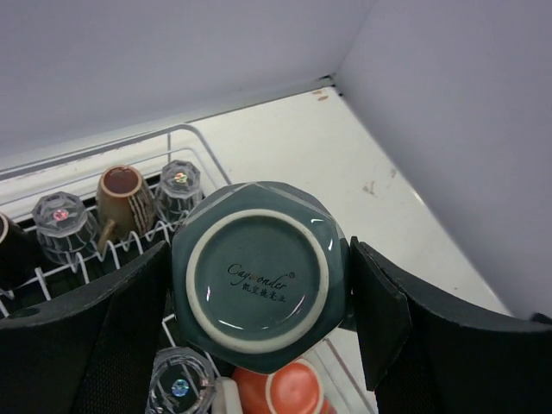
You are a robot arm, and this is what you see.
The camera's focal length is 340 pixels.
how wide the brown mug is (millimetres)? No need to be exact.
Roughly 61 mm

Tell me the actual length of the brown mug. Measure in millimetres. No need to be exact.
Roughly 88 mm

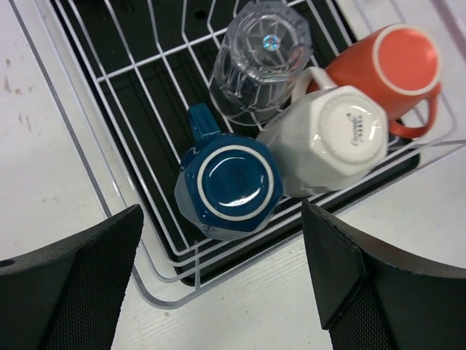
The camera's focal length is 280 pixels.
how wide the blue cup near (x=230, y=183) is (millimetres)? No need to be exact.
Roughly 70 mm

